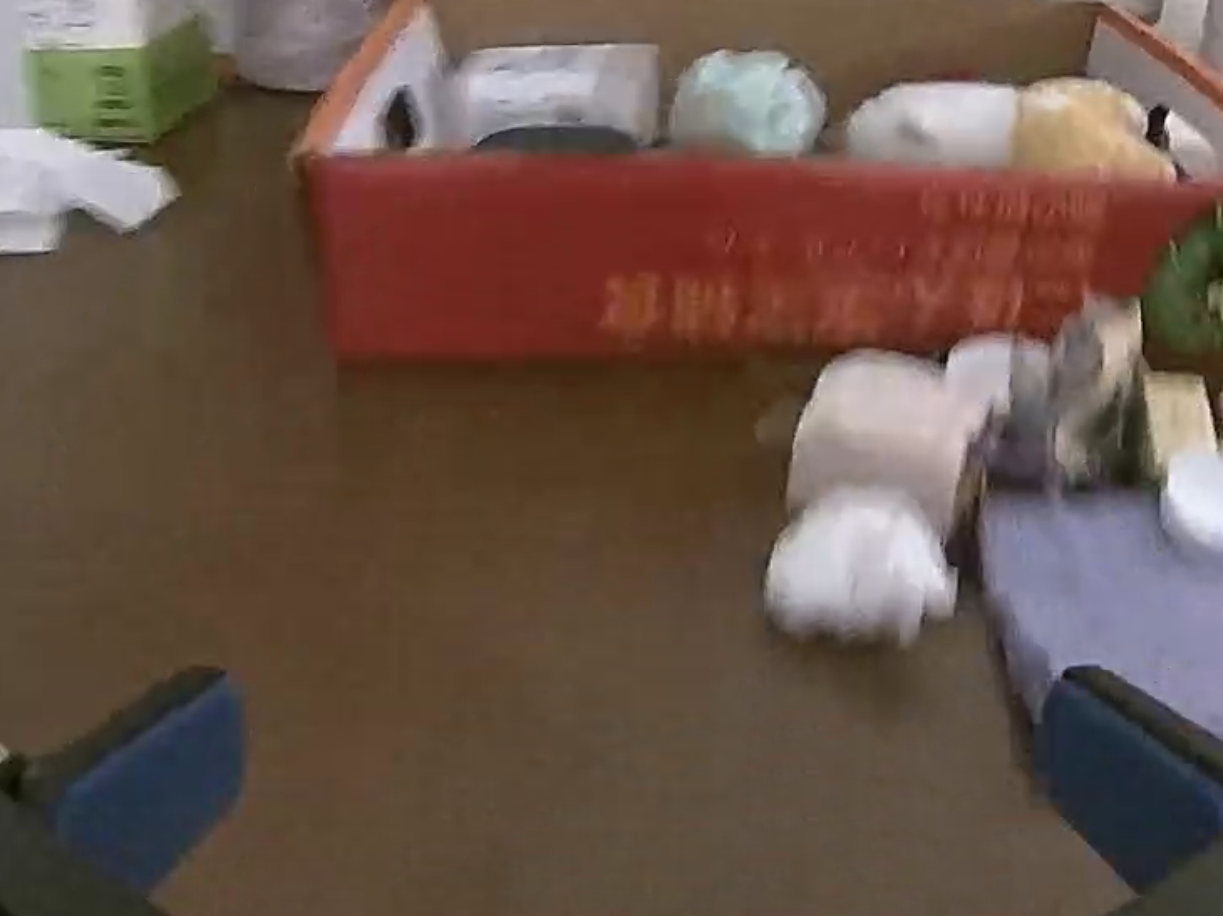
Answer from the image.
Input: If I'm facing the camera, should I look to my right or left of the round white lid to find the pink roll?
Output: right
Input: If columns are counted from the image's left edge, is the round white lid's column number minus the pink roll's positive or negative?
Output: positive
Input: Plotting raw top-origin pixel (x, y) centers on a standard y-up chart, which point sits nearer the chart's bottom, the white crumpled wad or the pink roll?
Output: the pink roll
